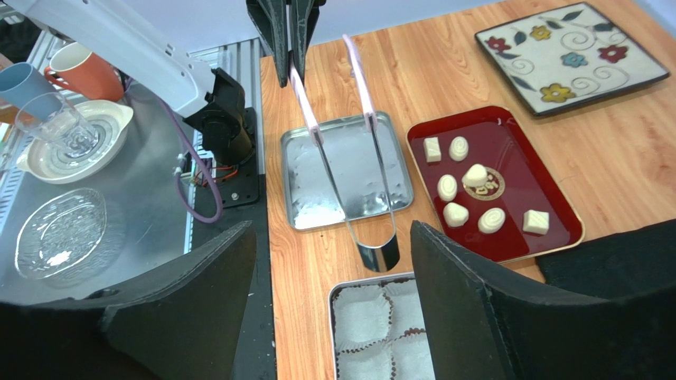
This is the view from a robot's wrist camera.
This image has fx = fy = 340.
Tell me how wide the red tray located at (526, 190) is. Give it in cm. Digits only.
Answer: 16.4
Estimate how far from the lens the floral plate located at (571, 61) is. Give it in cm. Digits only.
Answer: 55.4
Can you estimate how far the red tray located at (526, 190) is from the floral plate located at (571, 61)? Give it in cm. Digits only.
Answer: 26.3
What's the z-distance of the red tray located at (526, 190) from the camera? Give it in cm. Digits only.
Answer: 46.5
